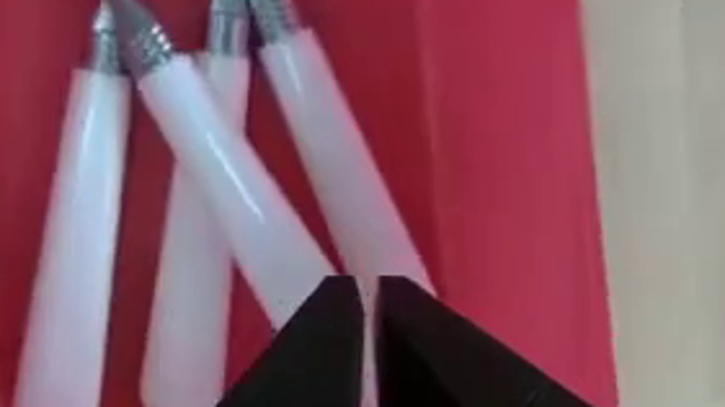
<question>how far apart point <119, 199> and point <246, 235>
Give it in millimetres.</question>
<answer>About 31 millimeters, straight-line.</answer>
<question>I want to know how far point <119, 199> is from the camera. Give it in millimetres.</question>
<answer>Depth: 187 millimeters.</answer>
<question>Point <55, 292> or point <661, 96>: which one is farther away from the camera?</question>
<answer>Looks like point <661, 96>.</answer>
